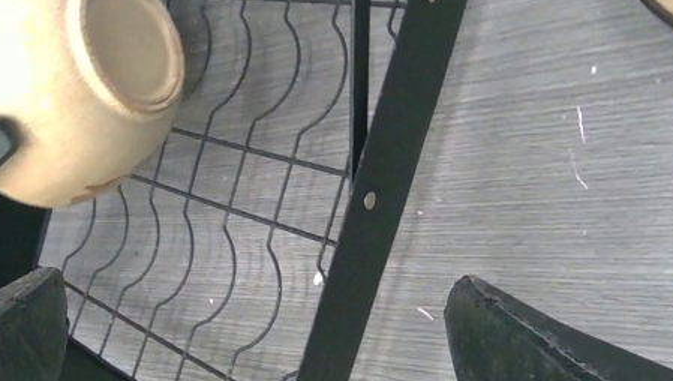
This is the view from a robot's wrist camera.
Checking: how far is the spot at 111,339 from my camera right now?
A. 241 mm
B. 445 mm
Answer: B
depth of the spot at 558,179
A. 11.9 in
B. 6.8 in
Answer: A
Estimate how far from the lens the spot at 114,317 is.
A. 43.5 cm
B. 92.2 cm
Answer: A
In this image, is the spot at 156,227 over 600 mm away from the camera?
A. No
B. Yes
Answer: A
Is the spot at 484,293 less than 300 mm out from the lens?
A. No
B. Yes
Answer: B
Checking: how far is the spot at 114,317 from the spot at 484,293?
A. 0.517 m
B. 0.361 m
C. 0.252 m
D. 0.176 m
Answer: B
